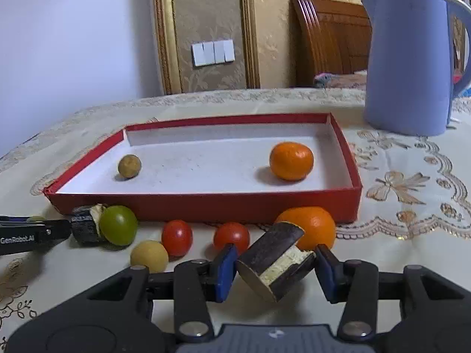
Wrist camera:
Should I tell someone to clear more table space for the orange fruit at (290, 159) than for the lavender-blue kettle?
no
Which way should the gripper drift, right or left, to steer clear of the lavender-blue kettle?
left
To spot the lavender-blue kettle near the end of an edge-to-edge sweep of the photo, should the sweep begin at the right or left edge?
left
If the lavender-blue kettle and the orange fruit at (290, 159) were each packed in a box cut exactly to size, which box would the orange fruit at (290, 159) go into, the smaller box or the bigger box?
the smaller box
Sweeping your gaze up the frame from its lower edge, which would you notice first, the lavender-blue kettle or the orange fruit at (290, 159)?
the orange fruit
